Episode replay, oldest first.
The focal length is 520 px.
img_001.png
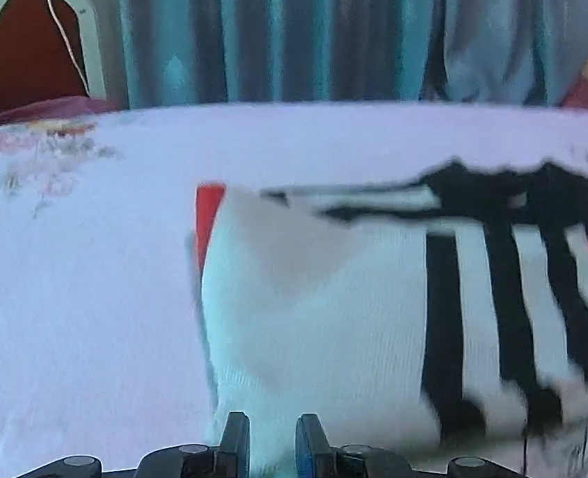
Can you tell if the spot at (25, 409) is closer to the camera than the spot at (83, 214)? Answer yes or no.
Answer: Yes.
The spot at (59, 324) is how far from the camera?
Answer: Depth: 0.262 meters.
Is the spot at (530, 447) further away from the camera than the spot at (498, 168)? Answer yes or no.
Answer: No.
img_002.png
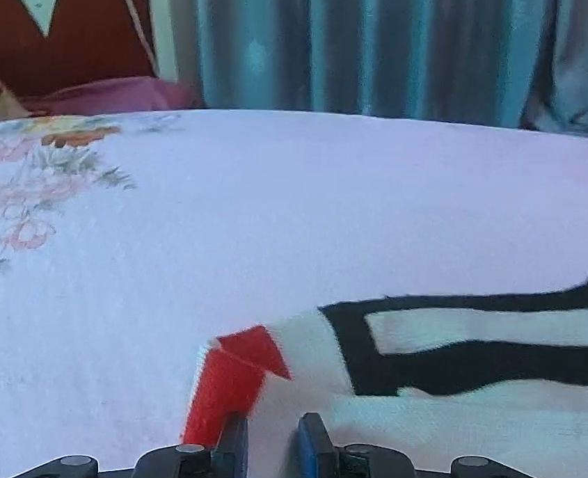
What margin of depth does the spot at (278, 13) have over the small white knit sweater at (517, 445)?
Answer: It's 1.135 meters deeper.
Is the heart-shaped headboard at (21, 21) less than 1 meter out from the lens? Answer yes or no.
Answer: No.
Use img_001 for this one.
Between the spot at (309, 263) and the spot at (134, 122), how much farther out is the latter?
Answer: My estimate is 0.232 meters.
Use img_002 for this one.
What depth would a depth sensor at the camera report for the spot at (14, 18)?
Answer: Close to 1.318 meters.
